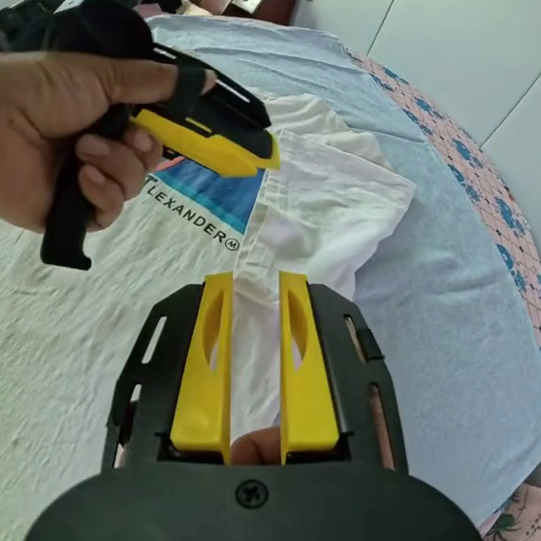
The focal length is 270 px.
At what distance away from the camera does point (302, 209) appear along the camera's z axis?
0.936 ft

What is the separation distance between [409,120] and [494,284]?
0.387 meters

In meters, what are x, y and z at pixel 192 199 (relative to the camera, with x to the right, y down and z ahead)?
(-0.077, -0.072, 0.260)

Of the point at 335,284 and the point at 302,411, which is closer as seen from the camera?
the point at 302,411

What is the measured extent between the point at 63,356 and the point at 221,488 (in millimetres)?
192

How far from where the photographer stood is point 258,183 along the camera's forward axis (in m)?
0.294

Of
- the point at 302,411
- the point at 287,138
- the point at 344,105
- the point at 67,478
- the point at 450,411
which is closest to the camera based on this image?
the point at 302,411

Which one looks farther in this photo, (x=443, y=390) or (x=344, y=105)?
(x=344, y=105)

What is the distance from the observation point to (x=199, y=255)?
232 mm

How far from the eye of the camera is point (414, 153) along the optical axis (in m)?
0.435

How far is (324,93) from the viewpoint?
460 millimetres

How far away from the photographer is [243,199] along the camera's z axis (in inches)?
10.91

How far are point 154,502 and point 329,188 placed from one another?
324mm

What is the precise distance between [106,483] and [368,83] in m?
0.773

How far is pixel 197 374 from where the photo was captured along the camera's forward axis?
7.2 centimetres

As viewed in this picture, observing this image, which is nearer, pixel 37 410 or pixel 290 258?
pixel 37 410

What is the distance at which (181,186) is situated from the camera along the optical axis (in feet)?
0.868

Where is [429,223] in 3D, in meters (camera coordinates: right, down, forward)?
(0.222, -0.069, 0.344)

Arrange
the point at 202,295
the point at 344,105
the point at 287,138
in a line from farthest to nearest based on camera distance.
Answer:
the point at 344,105, the point at 287,138, the point at 202,295

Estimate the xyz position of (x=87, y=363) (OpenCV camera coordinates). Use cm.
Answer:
(-13.6, 6.7, 16.6)

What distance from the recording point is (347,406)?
6.5 centimetres

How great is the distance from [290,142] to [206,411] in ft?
1.144

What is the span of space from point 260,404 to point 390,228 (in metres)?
0.242
